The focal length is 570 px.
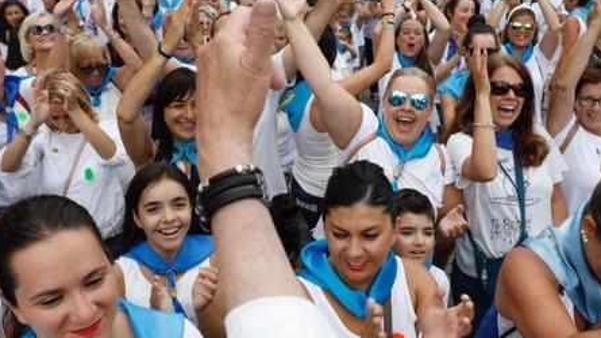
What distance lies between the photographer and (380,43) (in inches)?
191

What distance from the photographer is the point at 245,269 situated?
3.15ft

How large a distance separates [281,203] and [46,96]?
1.80 m

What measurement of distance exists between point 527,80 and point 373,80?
3.90ft

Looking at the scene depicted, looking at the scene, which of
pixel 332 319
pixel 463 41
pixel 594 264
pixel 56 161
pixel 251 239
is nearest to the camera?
pixel 251 239

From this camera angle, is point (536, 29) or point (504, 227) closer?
point (504, 227)

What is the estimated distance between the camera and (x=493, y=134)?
139 inches

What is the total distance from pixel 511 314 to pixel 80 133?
3046 mm

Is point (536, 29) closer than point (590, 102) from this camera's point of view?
No

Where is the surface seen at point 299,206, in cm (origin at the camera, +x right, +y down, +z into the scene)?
(0, 30, 461)

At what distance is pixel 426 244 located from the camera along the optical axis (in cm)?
329

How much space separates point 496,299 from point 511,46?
14.5ft

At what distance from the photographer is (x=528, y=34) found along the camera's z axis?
587cm

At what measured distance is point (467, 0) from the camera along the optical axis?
673 cm

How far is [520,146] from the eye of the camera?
147 inches

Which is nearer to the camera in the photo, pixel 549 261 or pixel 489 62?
pixel 549 261

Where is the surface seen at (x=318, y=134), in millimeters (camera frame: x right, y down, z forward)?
(136, -247, 4188)

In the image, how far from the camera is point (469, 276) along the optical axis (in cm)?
381

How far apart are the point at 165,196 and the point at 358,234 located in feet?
3.63

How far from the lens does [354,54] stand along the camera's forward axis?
24.3 feet

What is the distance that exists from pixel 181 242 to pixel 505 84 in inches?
91.3

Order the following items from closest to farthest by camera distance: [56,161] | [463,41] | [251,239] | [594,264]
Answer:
[251,239], [594,264], [56,161], [463,41]

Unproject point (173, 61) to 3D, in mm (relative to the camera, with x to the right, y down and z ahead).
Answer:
(-995, -845, 4622)
